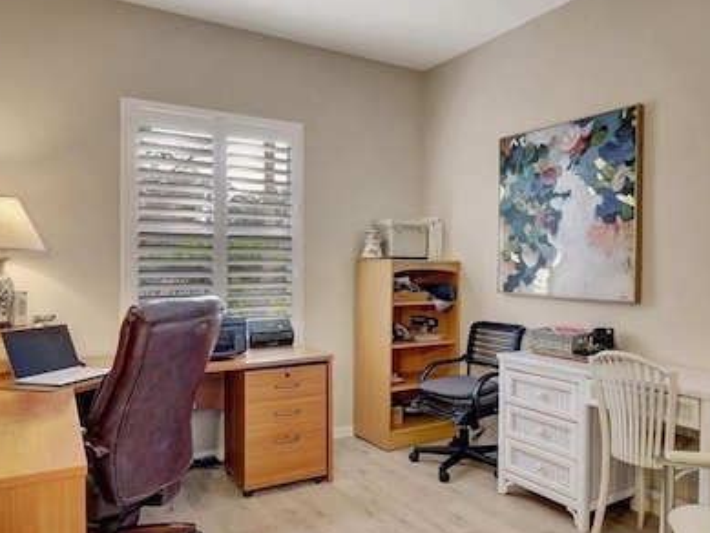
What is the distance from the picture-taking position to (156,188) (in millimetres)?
3670

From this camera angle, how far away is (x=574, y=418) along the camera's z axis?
2738 mm

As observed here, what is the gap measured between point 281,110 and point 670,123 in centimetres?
247

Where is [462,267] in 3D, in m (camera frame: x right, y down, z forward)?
(0.81, 0.01, 4.23)

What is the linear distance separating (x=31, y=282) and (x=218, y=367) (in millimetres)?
1139

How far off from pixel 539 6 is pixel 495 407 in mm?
2446

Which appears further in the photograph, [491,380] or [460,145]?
[460,145]

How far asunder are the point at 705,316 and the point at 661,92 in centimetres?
115

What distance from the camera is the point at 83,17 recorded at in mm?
3486

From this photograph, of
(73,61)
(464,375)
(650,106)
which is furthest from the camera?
(464,375)

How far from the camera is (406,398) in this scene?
4.23 meters

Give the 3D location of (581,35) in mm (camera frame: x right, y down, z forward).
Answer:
(1319, -1339, 3259)

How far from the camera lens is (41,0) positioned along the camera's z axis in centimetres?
339

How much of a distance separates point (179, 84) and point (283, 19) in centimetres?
77

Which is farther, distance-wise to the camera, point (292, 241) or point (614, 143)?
point (292, 241)

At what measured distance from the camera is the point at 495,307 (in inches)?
155

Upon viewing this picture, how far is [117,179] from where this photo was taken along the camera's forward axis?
3575mm

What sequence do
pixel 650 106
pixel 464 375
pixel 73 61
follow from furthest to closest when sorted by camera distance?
pixel 464 375
pixel 73 61
pixel 650 106

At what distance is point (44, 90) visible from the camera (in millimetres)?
3388

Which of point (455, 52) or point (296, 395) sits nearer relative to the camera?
point (296, 395)

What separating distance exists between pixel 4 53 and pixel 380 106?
237cm

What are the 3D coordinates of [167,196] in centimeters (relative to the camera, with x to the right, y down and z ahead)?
(-114, -43, 371)

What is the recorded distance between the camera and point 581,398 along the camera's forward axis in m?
2.71
